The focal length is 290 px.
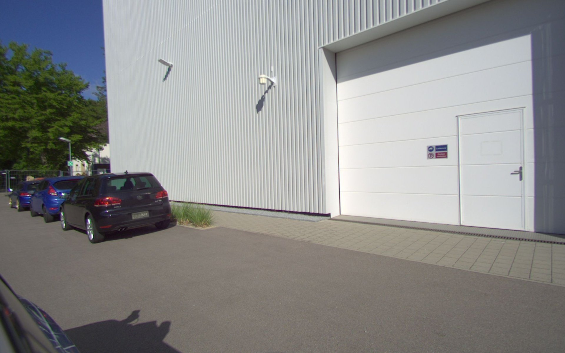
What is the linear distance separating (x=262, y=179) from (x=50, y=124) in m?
31.9

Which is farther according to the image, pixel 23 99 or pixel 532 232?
pixel 23 99

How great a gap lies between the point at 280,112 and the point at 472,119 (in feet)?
15.6

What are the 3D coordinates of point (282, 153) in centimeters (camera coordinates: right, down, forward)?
(14, -62, 860)

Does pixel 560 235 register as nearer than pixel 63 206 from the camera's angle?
Yes

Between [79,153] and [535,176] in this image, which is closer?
[535,176]

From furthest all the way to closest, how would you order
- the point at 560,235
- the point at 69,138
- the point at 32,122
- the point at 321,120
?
the point at 69,138 > the point at 32,122 > the point at 321,120 > the point at 560,235

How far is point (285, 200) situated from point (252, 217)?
3.52 feet

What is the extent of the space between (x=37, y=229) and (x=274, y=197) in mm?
7020

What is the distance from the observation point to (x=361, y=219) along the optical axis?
7580 millimetres

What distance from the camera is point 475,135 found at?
19.4 feet

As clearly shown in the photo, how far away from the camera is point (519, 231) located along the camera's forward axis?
5507 mm

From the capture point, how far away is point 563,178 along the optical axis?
16.7 ft

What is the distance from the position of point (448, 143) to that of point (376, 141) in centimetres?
159

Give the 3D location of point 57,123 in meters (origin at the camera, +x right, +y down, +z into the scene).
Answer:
(-22.40, -5.17, 29.79)

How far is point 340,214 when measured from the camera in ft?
26.2

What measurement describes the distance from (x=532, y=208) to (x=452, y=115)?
2.21 m

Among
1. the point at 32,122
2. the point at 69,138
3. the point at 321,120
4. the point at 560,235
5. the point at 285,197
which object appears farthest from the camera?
the point at 69,138

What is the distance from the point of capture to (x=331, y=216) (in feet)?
25.4

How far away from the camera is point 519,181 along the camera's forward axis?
5.47 m

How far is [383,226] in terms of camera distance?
7039mm

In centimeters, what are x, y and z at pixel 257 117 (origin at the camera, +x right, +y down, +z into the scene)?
(-65, -179, 929)

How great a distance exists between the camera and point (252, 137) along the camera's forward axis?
947cm
